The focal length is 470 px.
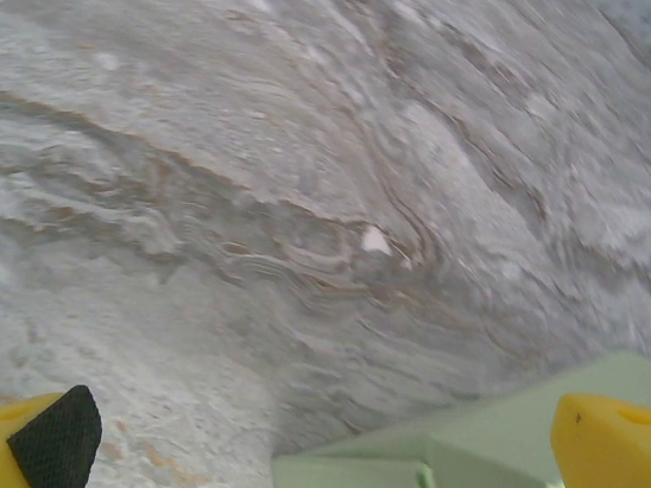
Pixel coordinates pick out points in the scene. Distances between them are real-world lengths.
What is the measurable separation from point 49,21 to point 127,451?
20.2cm

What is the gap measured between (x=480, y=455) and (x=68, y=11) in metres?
0.263

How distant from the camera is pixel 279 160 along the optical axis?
27.2 centimetres

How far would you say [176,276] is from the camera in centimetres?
21.8

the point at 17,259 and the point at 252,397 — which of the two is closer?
the point at 17,259

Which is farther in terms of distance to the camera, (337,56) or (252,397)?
(337,56)

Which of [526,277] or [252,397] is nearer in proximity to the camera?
[252,397]

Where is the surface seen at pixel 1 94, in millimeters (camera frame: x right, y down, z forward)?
(-142, -66, 199)

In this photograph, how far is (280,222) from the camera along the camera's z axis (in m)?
0.259

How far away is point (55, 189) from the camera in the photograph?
7.86 inches

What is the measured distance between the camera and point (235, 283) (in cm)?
23.4

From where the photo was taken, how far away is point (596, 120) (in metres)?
0.538

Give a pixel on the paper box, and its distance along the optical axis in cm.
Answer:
(450, 475), 13.3 cm

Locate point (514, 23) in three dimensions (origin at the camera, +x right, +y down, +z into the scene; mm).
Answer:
(201, -235, 497)

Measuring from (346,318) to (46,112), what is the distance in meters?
0.181

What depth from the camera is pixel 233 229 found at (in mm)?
242

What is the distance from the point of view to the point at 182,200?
0.231 metres

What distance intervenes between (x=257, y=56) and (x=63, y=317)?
188mm
